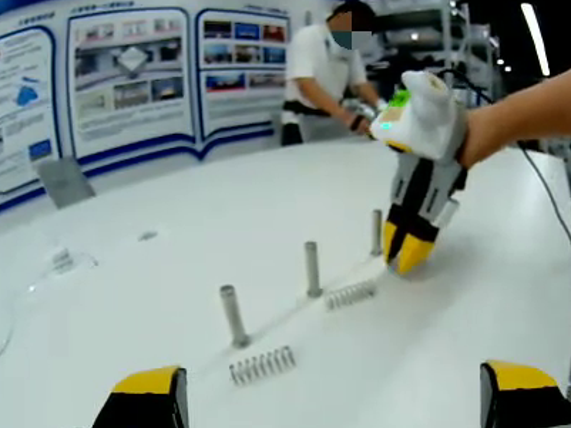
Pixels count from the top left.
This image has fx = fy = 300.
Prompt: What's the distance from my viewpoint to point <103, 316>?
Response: 29 cm

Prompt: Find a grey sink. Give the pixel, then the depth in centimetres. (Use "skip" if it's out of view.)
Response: skip

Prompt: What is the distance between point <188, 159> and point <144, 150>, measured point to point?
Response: 39 cm

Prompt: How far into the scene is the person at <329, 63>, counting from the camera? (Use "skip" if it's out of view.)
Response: 136 cm

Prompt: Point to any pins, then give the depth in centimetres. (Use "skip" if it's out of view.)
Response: <234, 314>, 23 cm

